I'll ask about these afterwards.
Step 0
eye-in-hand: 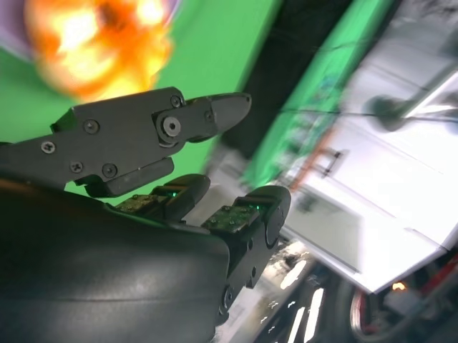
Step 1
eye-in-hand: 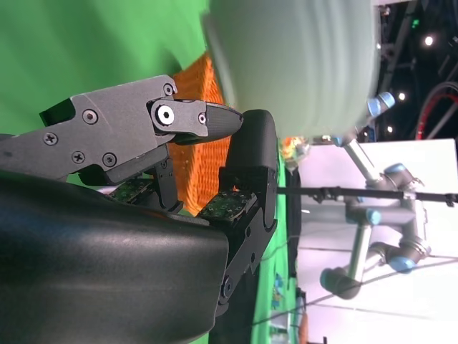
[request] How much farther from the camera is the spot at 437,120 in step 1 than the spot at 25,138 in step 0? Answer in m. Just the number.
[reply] 4.46
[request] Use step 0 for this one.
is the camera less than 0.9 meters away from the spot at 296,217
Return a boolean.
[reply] false
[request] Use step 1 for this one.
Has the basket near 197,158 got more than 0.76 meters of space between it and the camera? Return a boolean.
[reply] false
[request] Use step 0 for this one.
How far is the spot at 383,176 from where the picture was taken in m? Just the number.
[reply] 1.87
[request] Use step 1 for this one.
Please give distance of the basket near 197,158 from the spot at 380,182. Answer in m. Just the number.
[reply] 1.50
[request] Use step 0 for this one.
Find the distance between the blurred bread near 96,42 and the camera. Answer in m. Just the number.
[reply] 0.18
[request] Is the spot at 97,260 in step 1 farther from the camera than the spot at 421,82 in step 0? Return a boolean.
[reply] false
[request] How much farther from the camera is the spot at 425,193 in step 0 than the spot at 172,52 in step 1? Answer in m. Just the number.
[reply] 1.32
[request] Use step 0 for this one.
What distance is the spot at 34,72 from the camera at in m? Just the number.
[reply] 0.21
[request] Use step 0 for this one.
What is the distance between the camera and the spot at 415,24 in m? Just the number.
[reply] 1.29
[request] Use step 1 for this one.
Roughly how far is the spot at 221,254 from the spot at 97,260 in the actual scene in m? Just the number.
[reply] 0.04
